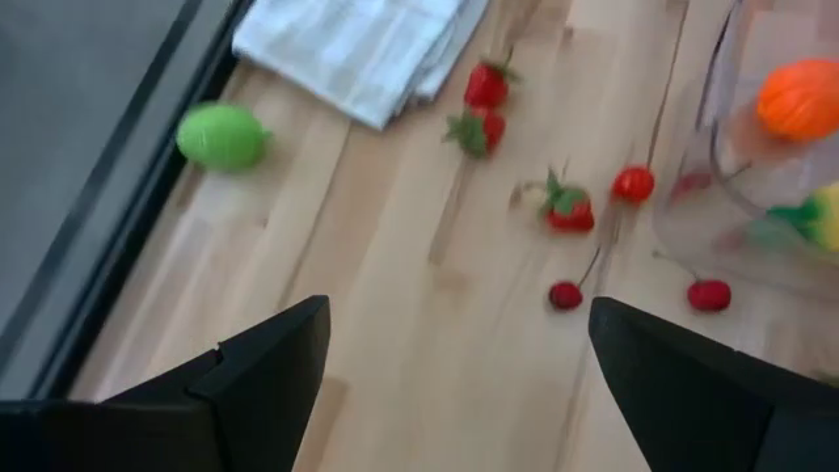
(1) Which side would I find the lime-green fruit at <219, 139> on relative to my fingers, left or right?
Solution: left
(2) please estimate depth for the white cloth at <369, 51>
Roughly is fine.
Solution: around 0.36 m
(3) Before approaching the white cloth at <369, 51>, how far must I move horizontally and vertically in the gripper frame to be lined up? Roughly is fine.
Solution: 0.06 m to the left and 0.09 m up
